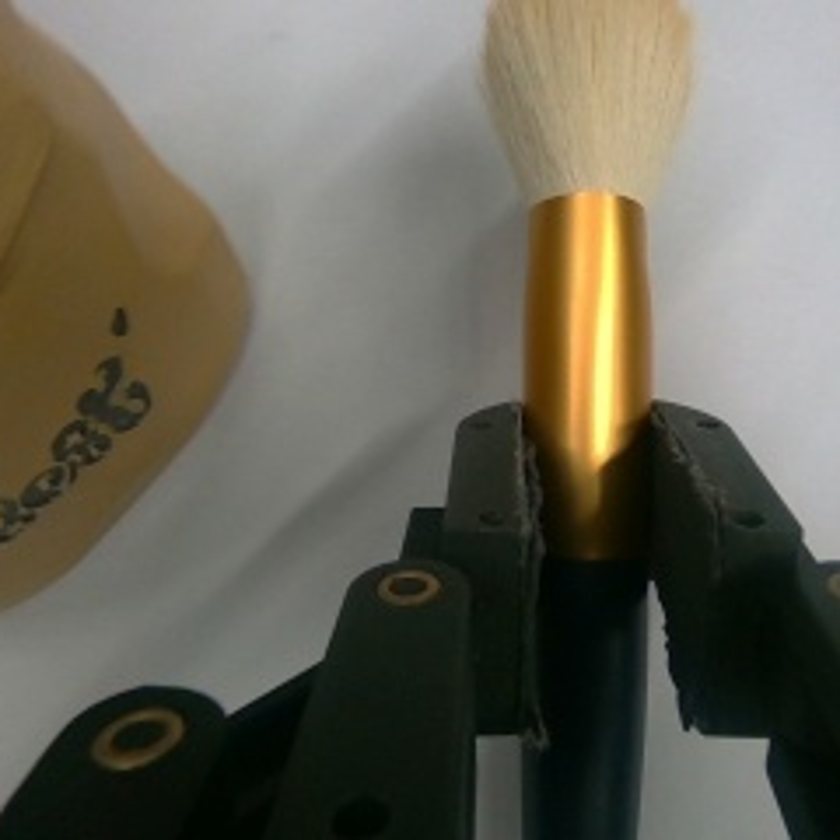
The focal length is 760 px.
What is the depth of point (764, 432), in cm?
13.1
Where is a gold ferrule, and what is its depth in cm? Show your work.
Position in the image: (586, 397)
Edge pixels: (588, 194), (588, 558)
Apparent span = 558 − 194 = 364 px
True span ≈ 4.4 cm
Depth = focal length × true span ÷ apparent span = 760 × 4.4 ÷ 364 = 9.2 cm
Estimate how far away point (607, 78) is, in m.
0.090
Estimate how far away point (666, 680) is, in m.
0.118
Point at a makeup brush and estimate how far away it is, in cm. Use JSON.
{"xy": [586, 57], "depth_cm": 9.0}
